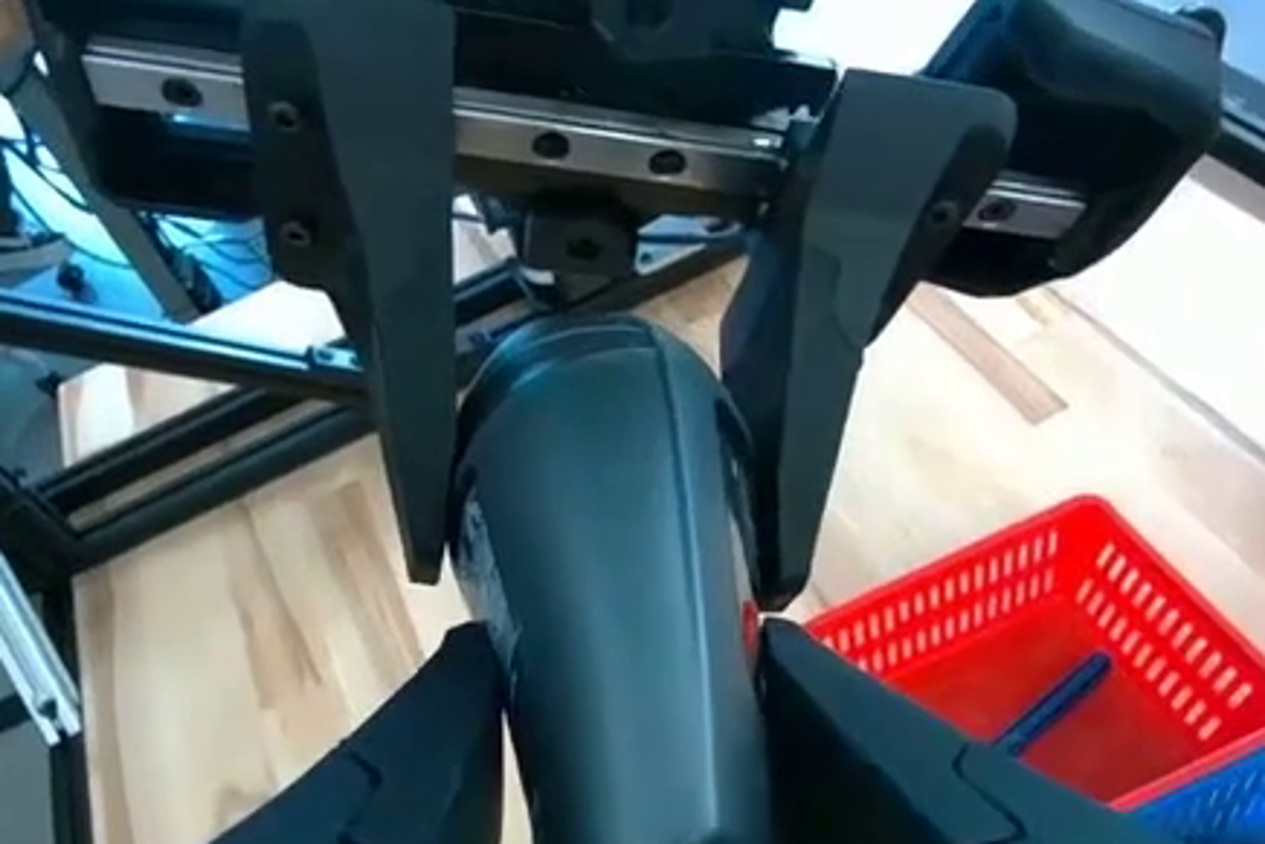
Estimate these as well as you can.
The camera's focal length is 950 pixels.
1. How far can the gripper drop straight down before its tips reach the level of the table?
I'd estimate 310mm.
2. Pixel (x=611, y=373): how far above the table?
It's 332mm up.
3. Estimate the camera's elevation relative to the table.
It's 410mm up.
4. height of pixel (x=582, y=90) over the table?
Its height is 323mm.
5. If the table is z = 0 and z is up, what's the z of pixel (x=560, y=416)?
It's 333mm up.
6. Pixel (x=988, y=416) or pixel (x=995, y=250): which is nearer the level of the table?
Pixel (x=988, y=416) is lower.
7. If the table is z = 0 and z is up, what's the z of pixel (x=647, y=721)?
It's 335mm up.
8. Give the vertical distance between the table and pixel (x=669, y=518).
It's 334mm up.
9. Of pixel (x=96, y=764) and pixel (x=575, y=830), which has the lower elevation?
It's pixel (x=96, y=764).
